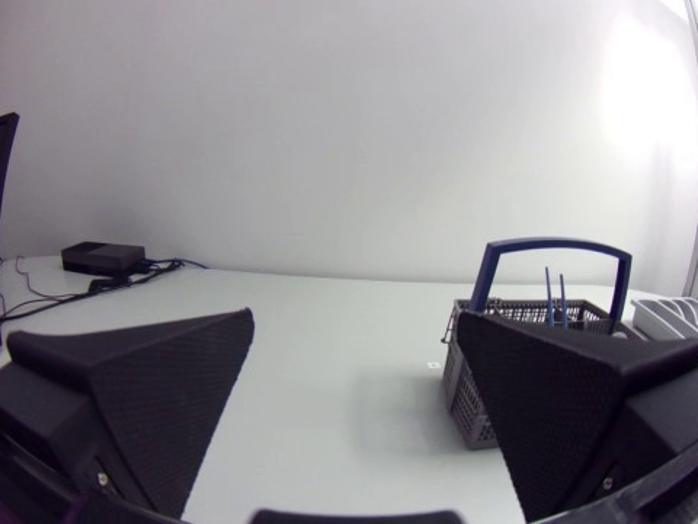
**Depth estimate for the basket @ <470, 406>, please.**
Approximately 299 mm

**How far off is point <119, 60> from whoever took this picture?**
Approximately 637 mm

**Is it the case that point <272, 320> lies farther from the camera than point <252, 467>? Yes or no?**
Yes

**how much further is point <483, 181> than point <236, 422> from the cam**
Approximately 445 mm

